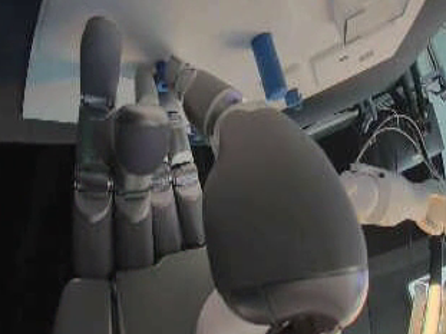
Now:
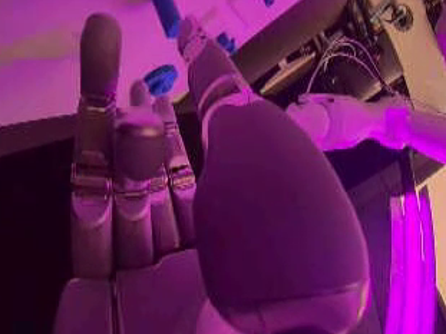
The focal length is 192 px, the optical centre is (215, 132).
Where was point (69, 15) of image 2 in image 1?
[158, 39]
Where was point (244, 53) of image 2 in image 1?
[305, 106]
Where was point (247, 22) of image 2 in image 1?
[318, 80]
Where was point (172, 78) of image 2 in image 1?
hidden
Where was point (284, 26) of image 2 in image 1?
[347, 88]
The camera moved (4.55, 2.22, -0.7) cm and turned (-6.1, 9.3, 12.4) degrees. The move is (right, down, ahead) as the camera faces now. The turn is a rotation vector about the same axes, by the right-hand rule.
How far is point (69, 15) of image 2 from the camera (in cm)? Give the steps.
Match in image 1: (158, 39)
Lens distortion: too large to triangulate
Depth: about 11.1 cm
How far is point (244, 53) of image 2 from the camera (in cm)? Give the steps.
Match in image 1: (305, 106)
Lens distortion: too large to triangulate
Depth: about 42.7 cm
